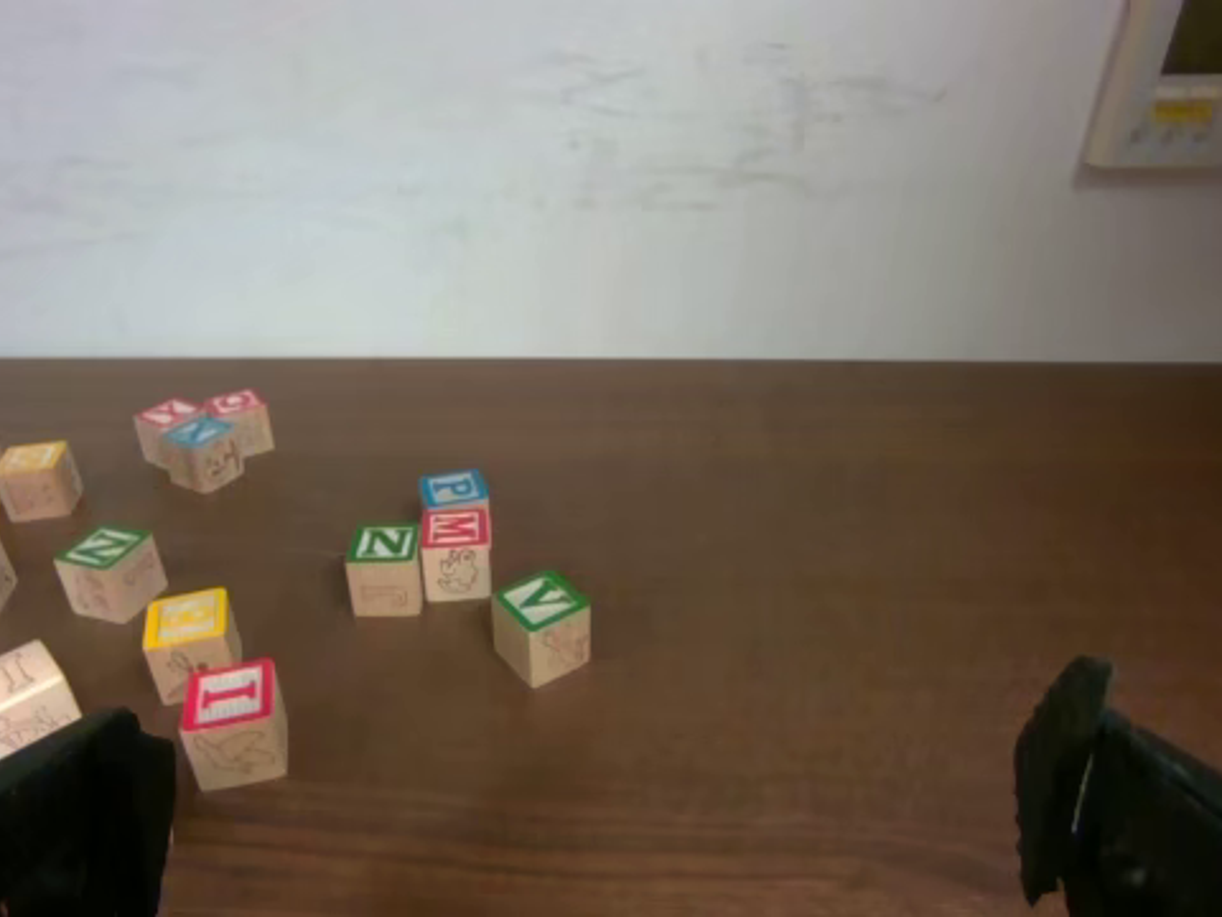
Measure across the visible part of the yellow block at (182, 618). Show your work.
Real size ~ 3.2 cm
Edge pixels: (145, 626), (227, 610)
Size in pixels = sqrt((227 - 145)**2 + (626 - 610)**2) = 84 px
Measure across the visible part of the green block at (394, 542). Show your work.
Real size ~ 3.0 cm
Edge pixels: (352, 542), (418, 542)
Size in pixels = 418 - 352 = 66 px
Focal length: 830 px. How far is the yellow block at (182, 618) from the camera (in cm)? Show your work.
Depth = focal length * real size / size in pixels = 830 * 3.2 / 84 = 31.6 cm
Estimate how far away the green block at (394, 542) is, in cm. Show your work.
Depth = focal length * real size / size in pixels = 830 * 3.0 / 66 = 37.7 cm
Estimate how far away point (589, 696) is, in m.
0.332
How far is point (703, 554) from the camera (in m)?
0.415
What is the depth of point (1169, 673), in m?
0.341
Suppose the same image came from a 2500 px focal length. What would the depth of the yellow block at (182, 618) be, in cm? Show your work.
Depth = focal length * real size / size in pixels = 2500 * 3.2 / 84 = 95.2 cm
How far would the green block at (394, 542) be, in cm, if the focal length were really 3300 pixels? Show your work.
Depth = focal length * real size / size in pixels = 3300 * 3.0 / 66 = 150.0 cm
